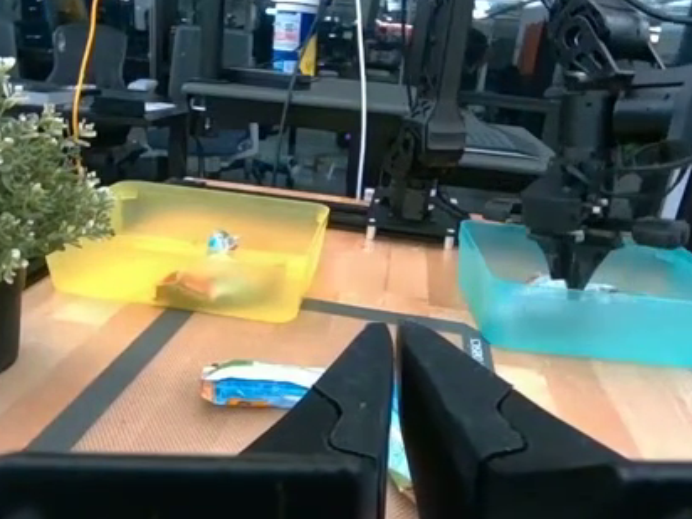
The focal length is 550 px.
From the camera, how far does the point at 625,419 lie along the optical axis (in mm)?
412

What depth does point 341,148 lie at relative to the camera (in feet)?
3.808

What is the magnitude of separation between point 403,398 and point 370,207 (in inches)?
28.08

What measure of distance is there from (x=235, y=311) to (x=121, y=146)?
5.400ft

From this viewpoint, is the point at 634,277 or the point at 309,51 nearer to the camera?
the point at 634,277

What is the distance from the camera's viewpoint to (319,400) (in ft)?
0.232

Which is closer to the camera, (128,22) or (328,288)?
(328,288)

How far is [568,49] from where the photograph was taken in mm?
499

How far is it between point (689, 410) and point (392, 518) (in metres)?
0.283

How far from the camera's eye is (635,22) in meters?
0.491

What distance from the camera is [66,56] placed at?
2.665 metres

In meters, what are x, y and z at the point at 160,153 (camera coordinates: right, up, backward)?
(-0.656, 0.373, -1.890)

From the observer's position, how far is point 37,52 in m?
2.827

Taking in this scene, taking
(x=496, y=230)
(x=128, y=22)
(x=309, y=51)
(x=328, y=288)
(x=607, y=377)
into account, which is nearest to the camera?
(x=607, y=377)

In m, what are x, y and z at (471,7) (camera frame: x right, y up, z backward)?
(0.150, 0.303, -0.650)

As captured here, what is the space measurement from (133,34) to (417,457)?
352.2cm

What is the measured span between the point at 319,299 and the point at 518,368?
197 mm

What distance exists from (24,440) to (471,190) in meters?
0.886

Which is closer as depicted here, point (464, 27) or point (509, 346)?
point (509, 346)

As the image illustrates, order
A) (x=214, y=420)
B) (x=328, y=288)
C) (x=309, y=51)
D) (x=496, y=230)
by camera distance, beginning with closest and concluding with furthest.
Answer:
1. (x=214, y=420)
2. (x=328, y=288)
3. (x=496, y=230)
4. (x=309, y=51)

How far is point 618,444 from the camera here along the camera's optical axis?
0.383 m

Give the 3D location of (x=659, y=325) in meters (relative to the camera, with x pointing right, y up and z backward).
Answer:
(0.269, -0.056, -0.474)

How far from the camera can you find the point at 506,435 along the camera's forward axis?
62 millimetres
